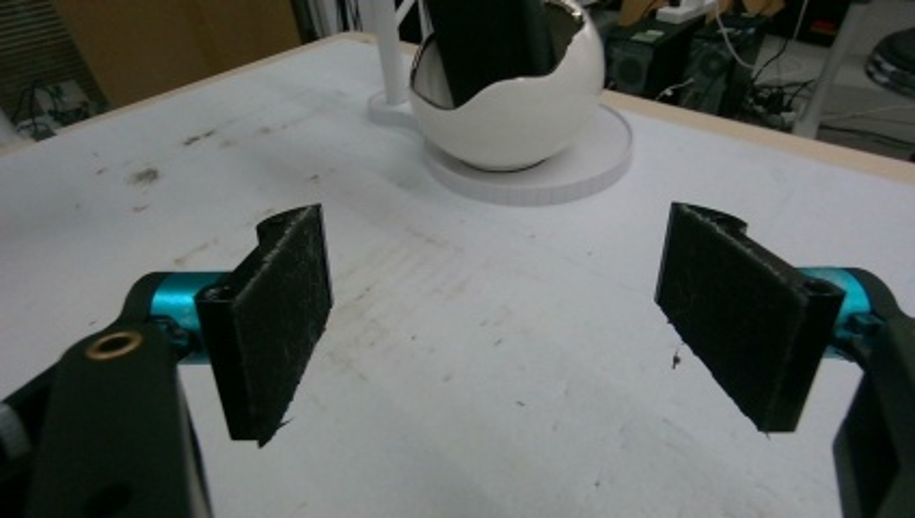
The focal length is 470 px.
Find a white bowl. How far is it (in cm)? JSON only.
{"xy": [523, 119], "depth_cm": 28.5}
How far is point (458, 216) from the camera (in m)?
0.325
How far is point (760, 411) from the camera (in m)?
0.077
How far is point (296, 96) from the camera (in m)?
0.520
